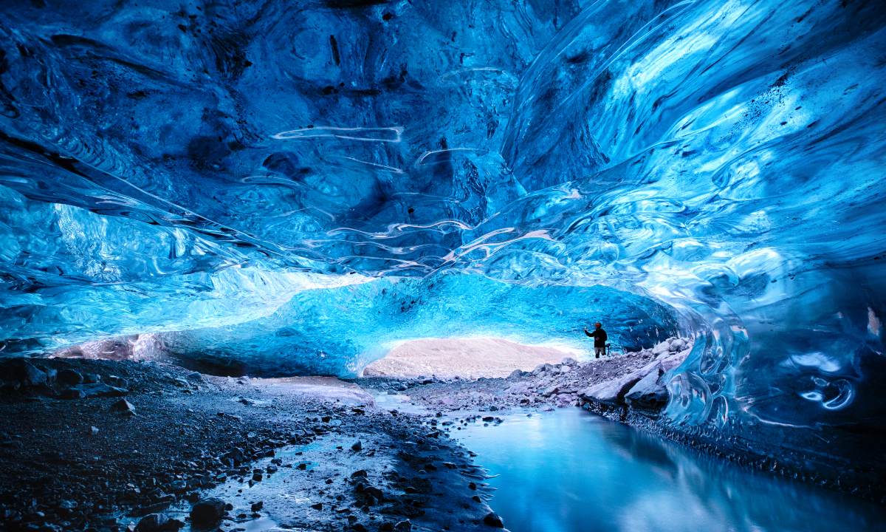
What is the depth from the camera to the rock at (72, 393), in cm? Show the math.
Edges: (59, 395), (85, 394)
True span across the view ≈ 37.5 cm
Span in pixels = √((85 − 59)² + (395 − 394)²) = 26 px
Focal length ≈ 360 px
Distance from the camera = focal length × true span ÷ span in pixels = 360 × 37.5 ÷ 26 = 519.2 cm
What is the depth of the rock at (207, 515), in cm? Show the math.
Edges: (189, 513), (225, 513)
True span across the view ≈ 21.4 cm
Span in pixels = 225 − 189 = 36 px
Distance from the camera = focal length × true span ÷ span in pixels = 360 × 21.4 ÷ 36 = 214.0 cm
